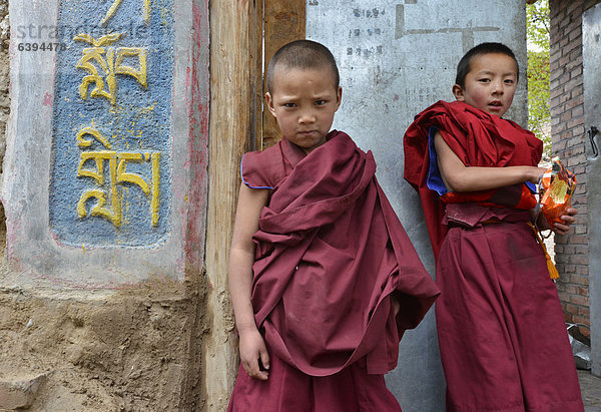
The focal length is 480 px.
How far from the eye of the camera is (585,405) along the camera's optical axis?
2.77m

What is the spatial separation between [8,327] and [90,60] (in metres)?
0.95

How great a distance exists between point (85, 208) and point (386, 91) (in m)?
1.30

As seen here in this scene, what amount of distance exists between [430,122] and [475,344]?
76 centimetres

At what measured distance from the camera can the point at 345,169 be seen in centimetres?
129

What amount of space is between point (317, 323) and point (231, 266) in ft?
0.99

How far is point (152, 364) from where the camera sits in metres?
1.59

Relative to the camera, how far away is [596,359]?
3.46 meters

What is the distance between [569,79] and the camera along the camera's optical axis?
14.4ft

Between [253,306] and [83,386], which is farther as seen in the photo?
[83,386]

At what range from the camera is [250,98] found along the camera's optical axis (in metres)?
1.77

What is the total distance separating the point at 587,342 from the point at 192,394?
3833 millimetres

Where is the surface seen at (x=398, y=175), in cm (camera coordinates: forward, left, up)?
(205, -42, 13)

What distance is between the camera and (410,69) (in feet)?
6.81

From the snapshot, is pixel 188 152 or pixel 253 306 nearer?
pixel 253 306

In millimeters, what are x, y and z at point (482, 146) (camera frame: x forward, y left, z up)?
(1567, -599, 195)

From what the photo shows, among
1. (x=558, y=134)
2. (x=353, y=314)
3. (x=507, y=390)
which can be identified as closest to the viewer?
(x=353, y=314)

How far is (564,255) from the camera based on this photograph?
14.8 ft

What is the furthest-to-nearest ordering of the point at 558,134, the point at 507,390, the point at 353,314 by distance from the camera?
the point at 558,134 > the point at 507,390 > the point at 353,314

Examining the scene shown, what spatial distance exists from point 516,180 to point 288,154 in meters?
0.73

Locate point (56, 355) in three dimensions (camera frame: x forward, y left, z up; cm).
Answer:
(159, 81, -50)

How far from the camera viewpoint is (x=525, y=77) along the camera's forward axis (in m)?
2.03

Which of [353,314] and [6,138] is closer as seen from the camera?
[353,314]
